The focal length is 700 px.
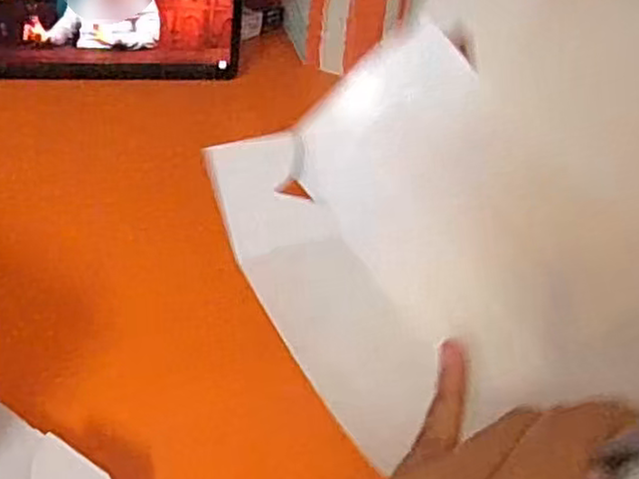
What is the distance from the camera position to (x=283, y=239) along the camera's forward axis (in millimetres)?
369

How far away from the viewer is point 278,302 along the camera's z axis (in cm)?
35.5

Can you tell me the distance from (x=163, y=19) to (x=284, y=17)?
0.167 meters

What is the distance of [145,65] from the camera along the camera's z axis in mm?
634

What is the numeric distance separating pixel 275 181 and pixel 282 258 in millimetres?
43

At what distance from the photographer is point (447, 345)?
10.40 inches

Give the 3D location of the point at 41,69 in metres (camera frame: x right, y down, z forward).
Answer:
(-0.250, -0.153, 0.605)

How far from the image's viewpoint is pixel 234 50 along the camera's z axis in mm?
642

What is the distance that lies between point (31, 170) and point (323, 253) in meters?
0.376

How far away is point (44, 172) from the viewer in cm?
62.9

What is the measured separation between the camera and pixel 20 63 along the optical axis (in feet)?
1.940

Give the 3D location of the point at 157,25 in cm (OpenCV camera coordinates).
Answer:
(-14.6, -19.2, 60.6)

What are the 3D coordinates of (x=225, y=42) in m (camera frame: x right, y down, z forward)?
(-0.089, -0.184, 0.635)

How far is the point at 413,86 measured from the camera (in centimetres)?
36.9

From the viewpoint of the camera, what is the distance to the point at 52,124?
0.647 meters
